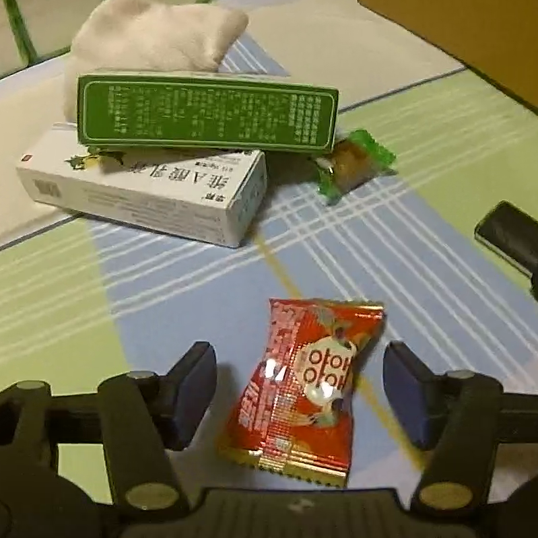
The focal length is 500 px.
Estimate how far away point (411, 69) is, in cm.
31.2
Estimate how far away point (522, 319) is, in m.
0.176
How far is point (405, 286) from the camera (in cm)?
19.3
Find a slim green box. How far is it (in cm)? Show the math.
Position in the image: (124, 108)
Edges: (206, 146), (208, 74)
Size in pixels = √((208 − 206)² + (146 − 74)²) = 72 px
Real size ≈ 3.1 cm
Depth = focal length × real size / size in pixels = 500 × 3.1 / 72 = 21.5 cm
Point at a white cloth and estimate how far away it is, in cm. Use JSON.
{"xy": [131, 32], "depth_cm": 24.8}
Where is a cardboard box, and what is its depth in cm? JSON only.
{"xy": [203, 196], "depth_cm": 20.2}
